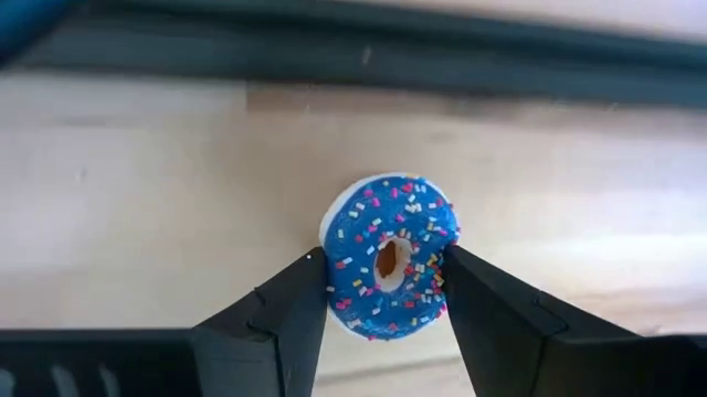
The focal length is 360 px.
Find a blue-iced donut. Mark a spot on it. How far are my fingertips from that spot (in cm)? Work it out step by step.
Where the fingertips would meet: pixel (389, 264), depth ≈ 11.0 cm
Blue-iced donut: pixel (393, 208), depth ≈ 10.1 cm
Ahead = object depth - fingertip depth = 10.1 - 11.0 = -0.9 cm
Right of the fingertips ≈ 0.0 cm
Down from the fingertips ≈ -1.7 cm
Total distance = sqrt(ahead^2 + right^2 + down^2) = sqrt((-0.9)^2 + 0.0^2 + (-1.7)^2) = 1.9 cm
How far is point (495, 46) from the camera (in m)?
0.097
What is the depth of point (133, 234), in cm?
9.9
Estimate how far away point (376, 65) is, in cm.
9.3
